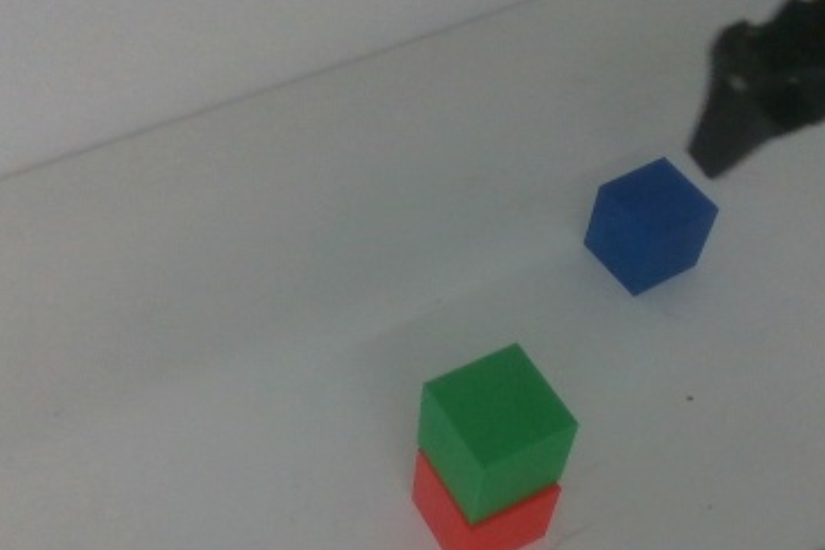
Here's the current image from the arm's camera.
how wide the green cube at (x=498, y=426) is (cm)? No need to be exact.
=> Looks like 7 centimetres.
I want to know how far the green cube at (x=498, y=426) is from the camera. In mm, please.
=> Estimated at 439 millimetres.
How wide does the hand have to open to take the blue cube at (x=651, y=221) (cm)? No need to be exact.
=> Best guess: 7 centimetres.
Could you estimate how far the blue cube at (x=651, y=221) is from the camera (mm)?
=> Approximately 589 millimetres.
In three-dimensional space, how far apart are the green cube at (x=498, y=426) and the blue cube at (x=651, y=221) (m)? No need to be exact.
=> About 0.21 metres apart.
